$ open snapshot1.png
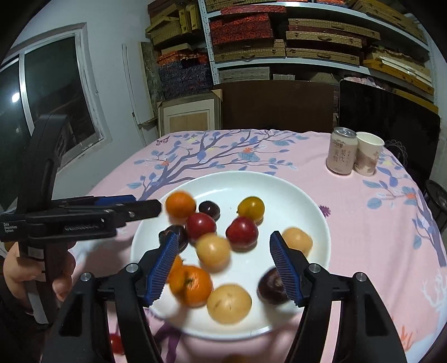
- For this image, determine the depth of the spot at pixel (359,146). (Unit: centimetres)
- In this image, the depth of the spot at pixel (359,146) is roughly 27.1 centimeters.
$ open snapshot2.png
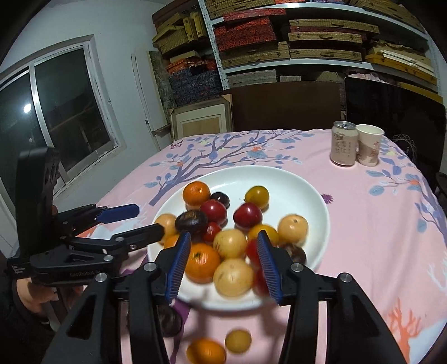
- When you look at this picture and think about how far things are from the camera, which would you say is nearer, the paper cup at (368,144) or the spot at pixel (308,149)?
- Comparing the paper cup at (368,144) and the spot at pixel (308,149), the smaller distance from the camera belongs to the paper cup at (368,144).
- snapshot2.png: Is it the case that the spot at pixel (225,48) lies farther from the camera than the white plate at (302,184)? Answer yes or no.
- yes
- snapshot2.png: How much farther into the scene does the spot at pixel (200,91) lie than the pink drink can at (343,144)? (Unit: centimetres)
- The range offset of the spot at pixel (200,91) beyond the pink drink can at (343,144) is 109.6 centimeters.
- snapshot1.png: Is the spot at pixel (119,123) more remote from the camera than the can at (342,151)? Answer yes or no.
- yes
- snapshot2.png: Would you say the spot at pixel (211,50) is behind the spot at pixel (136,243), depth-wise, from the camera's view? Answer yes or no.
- yes
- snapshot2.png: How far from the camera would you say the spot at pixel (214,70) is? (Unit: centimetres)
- Relative to the camera, the spot at pixel (214,70) sits at a depth of 121.0 centimeters.
